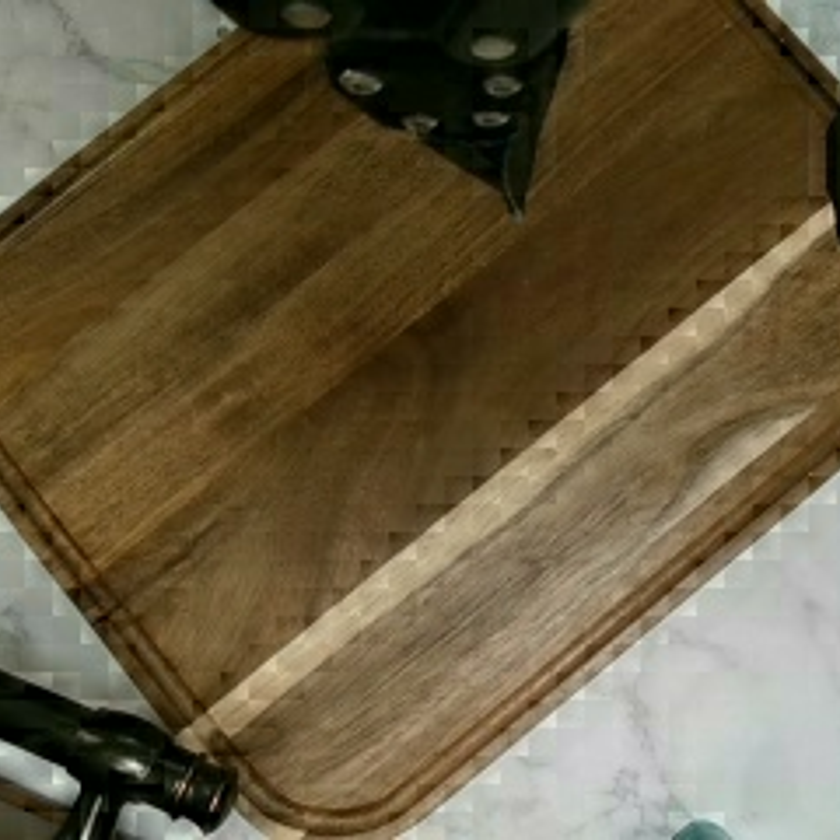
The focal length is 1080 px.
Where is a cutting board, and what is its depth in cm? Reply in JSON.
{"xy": [418, 456], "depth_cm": 45.5}
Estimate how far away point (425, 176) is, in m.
0.472
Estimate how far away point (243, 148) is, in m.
0.474
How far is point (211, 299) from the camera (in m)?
0.465
